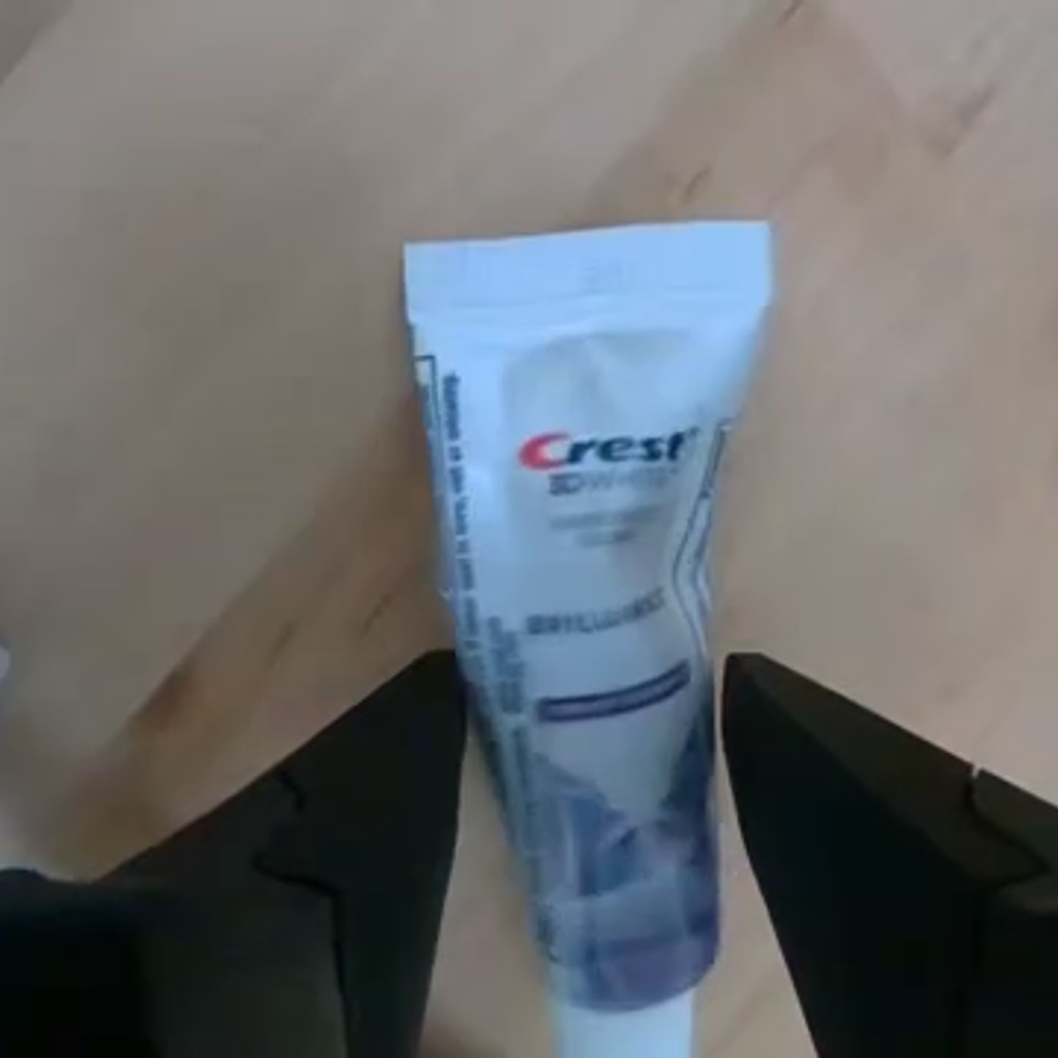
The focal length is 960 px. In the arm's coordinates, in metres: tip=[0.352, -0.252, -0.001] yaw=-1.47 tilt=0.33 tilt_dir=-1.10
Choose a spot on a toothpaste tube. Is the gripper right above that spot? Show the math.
Toothpaste tube: at (583, 559)
Spot straight below the gripper: (598, 703)
Offset right in the picture ≈ -0.005 m
Offset up in the picture ≈ 0.020 m
Picture right, in the arm's axes = (cos(yaw), sin(yaw)) = (cos(-1.47), sin(-1.47)) = (0.101, -0.995)
Picture up, in the arm's axes = (-sin(yaw), cos(yaw)) = (0.995, 0.101)
Move = offset right * picture right + offset up * picture up = -0.005 * (0.101, -0.995) + 0.020 * (0.995, 0.101) = (0.019, 0.007) m
Goal = tip + move = (0.352, -0.252) + (0.019, 0.007) = (0.371, -0.245) m
Length of the move = sqrt(0.019^2 + 0.007^2) = 0.02025 m
Lined up (within 0.02 m)? 0.02025 >= 0.02, so no
